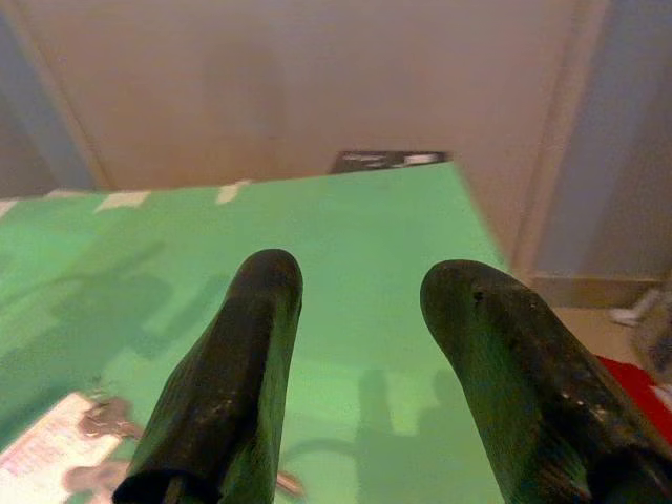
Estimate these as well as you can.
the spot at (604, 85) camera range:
0.62 metres
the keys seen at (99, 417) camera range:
0.23 metres
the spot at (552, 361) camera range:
0.06 metres
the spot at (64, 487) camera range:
0.20 metres
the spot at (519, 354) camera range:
0.06 metres
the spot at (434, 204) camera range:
0.36 metres
